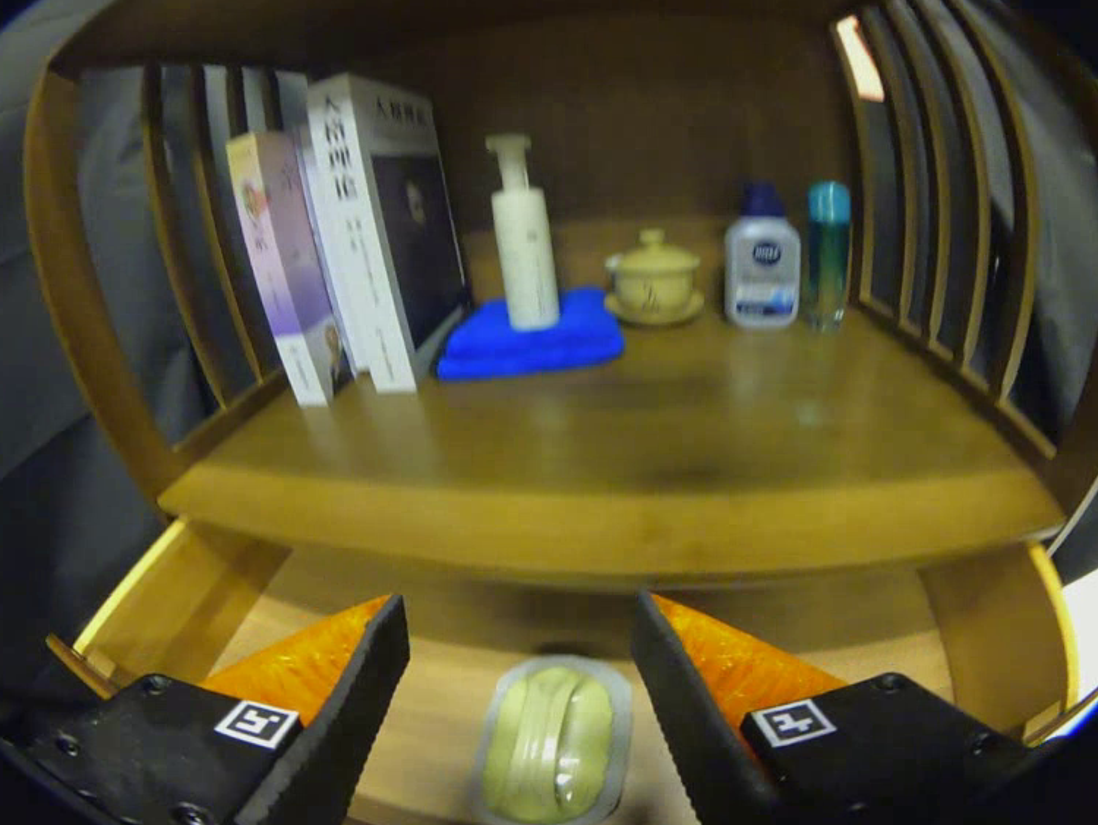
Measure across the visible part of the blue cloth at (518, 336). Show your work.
Physical span ≈ 12.7 cm
Edges: (445, 346), (617, 323)
Span in pixels = √((617 − 445)² + (346 − 323)²) = 174 px
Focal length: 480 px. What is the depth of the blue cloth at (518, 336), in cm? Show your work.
Depth = focal length × physical span ÷ span in pixels = 480 × 12.7 ÷ 174 = 35.0 cm
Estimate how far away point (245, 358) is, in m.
0.34
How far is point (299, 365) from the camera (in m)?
0.32
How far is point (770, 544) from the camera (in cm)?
16.7
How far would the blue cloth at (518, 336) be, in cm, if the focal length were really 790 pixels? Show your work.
Depth = focal length × physical span ÷ span in pixels = 790 × 12.7 ÷ 174 = 57.7 cm
